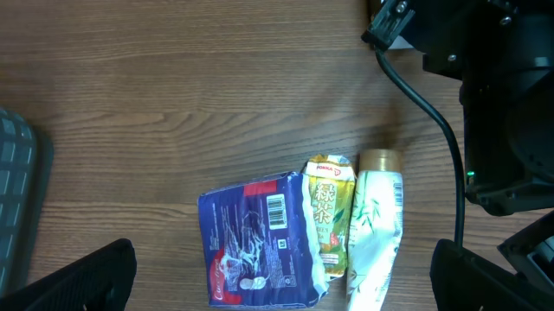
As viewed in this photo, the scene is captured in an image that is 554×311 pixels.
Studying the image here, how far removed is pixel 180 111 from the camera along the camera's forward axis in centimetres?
38.8

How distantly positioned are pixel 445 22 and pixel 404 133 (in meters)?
0.20

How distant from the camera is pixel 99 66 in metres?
0.41

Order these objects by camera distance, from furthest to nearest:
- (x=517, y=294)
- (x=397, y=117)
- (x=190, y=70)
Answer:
(x=190, y=70) > (x=397, y=117) > (x=517, y=294)

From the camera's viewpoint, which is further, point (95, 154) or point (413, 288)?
point (95, 154)

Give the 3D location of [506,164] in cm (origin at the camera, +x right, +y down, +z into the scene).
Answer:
(12.6, 0.5, 15.3)

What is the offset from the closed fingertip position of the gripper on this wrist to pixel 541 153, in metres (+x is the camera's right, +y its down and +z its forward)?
(0.126, -0.035, 0.037)

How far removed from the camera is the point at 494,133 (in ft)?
0.53

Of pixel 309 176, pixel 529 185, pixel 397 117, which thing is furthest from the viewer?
pixel 397 117

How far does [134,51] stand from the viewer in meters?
0.41

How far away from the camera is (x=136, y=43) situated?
16.03 inches

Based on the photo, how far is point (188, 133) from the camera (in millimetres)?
382

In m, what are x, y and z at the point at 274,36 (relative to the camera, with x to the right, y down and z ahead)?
(-0.005, -0.170, 0.397)

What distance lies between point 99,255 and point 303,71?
351mm

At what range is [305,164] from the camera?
348mm

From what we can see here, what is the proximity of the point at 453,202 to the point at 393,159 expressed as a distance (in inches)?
4.26

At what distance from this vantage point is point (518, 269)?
0.16 meters

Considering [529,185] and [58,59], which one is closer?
[529,185]

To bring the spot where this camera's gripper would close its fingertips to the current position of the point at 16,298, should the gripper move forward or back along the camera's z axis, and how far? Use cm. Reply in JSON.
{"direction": "back", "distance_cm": 3.5}

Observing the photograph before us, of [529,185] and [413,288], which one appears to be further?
[413,288]

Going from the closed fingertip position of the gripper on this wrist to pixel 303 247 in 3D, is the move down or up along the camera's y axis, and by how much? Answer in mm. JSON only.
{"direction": "down", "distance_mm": 54}

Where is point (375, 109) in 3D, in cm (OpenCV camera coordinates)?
(12.9, -6.3, 37.4)

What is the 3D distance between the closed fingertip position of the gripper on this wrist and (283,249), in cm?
18.0

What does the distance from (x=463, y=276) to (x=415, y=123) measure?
1.089ft

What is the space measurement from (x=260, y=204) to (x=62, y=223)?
0.944 ft

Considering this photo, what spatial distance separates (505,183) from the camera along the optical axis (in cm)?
15.4

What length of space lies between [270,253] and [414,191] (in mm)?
205
